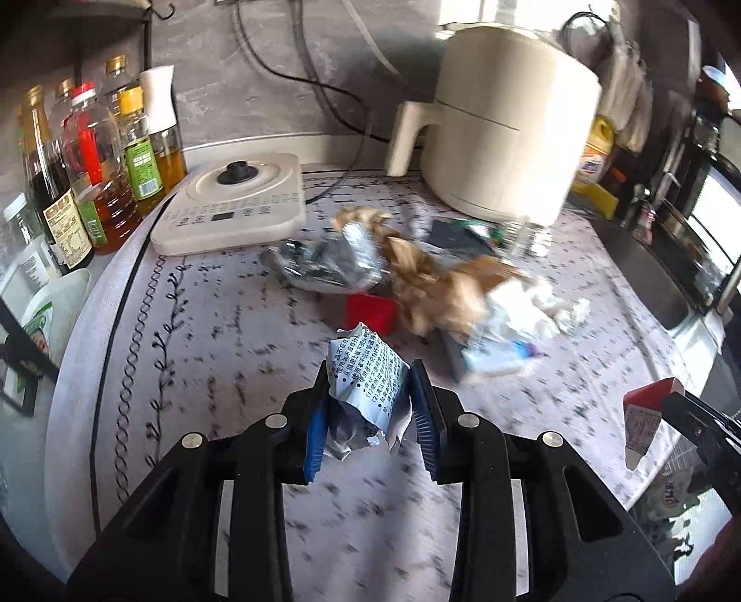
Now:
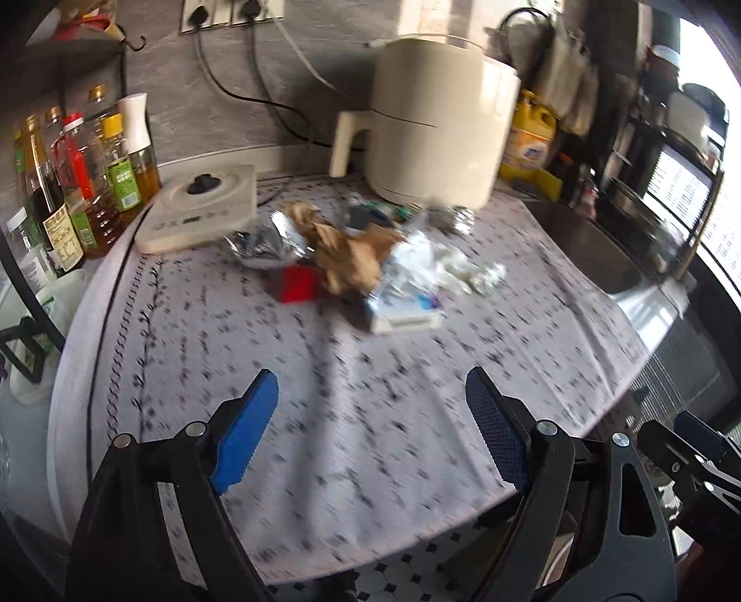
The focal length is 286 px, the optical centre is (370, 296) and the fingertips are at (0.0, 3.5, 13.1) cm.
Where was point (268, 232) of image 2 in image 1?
[330, 246]
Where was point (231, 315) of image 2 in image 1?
[275, 351]
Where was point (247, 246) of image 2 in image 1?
[300, 261]
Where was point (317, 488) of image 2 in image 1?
[395, 580]
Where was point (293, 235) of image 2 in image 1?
[370, 255]
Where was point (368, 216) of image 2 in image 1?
[461, 236]
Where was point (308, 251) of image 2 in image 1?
[383, 275]
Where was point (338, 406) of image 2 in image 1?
[423, 484]
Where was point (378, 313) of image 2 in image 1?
[475, 366]
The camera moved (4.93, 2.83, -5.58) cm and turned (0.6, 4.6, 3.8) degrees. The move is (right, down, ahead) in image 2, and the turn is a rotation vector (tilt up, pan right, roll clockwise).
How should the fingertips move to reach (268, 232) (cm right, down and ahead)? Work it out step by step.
Same point in image 1: (330, 246)
Lens distortion: too large to triangulate
Estimated depth ≈ 22.9 cm
Right of the camera ≈ -8.7 cm
Down from the camera ≈ -5.5 cm
Offset = (right, down, depth) - fingertips = (-8.7, -5.5, 22.9) - (0.0, 3.5, 13.1) = (-8.7, -9.0, 9.8) cm
Between the fingers? no
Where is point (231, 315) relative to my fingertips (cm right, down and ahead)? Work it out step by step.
Same point in image 1: (275, 351)
Lens distortion: small
Without the rotation = (275, 351) rotated by (-0.6, -4.6, -3.8) degrees = (253, 363)
Parallax in y = 363 - 315 = 48 px
Pixels from centre = 363 - 296 = 67 px
Depth = (focal length * move down - pixels from centre * move ahead) / parallax = (286 * 2.83 - 67 * (-5.58)) / 48 = (809.38 - (-373.86)) / 48 = 1183.24 / 48 = 24.7 cm
Right of the camera ≈ -13.2 cm
Down from the camera ≈ 1.7 cm
Offset = (right, down, depth) - fingertips = (-13.2, 1.7, 24.7) - (0.0, 3.5, 13.1) = (-13.2, -1.8, 11.6) cm
Between the fingers? no
